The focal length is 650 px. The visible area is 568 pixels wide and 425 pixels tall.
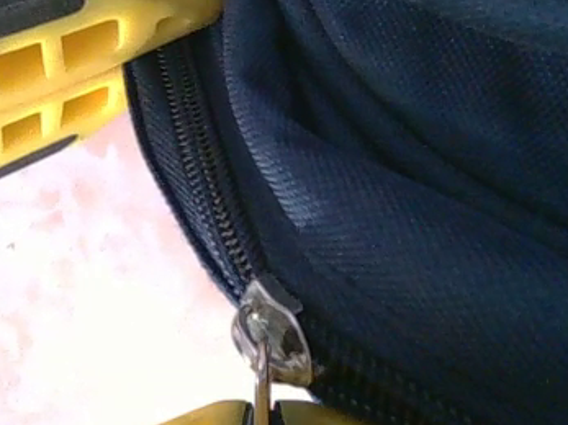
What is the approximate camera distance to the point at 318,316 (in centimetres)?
8.7

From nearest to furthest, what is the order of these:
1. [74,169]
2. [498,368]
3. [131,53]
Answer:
[498,368] → [131,53] → [74,169]

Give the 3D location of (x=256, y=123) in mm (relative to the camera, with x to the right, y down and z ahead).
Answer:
(-4, -13, 94)

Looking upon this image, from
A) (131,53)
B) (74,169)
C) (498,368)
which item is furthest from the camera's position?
(74,169)

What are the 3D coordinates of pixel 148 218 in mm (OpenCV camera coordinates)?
(-41, 2, 195)

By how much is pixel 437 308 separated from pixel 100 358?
149mm

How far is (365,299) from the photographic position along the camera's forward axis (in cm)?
8.3

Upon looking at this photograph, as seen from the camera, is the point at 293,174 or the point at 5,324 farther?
the point at 5,324

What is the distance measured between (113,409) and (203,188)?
126 millimetres

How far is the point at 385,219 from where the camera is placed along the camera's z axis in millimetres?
82

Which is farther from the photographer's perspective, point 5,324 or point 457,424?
point 5,324

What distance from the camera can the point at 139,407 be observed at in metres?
0.19

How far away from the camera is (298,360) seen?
0.08 metres

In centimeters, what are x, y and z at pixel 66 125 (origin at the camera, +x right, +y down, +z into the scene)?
(-4.0, -1.6, 11.5)

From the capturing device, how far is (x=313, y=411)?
0.285 ft

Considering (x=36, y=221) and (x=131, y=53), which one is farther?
(x=36, y=221)

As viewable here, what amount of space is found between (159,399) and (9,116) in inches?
4.52

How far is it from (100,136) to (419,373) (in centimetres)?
15.2

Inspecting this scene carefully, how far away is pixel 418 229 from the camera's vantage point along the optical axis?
0.08m

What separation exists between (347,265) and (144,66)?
0.167 ft

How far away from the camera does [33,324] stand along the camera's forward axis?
0.22 meters

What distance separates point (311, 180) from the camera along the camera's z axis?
8.7cm
